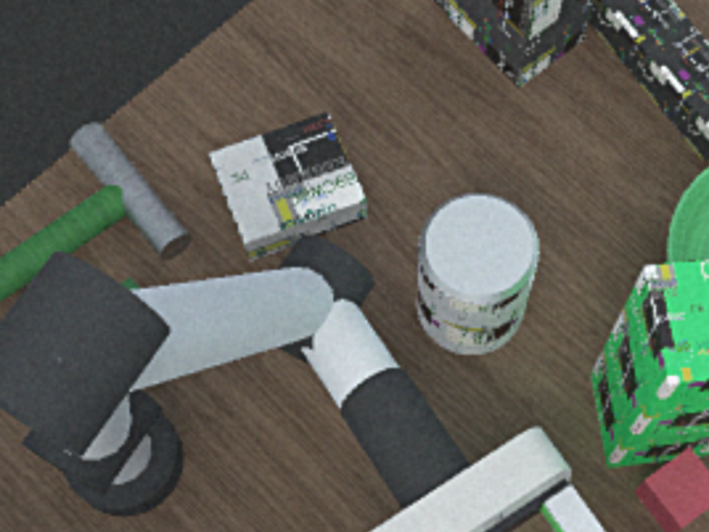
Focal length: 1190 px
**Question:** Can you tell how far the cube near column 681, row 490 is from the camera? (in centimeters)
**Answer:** In camera coordinates, the cube near column 681, row 490 has a depth of 73.4 cm.

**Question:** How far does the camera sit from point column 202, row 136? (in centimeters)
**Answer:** Judging by eye, point column 202, row 136 is 88.3 cm from the camera.

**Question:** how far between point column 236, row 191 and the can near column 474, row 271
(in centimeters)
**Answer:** distance from point column 236, row 191 to the can near column 474, row 271 is roughly 19.8 cm

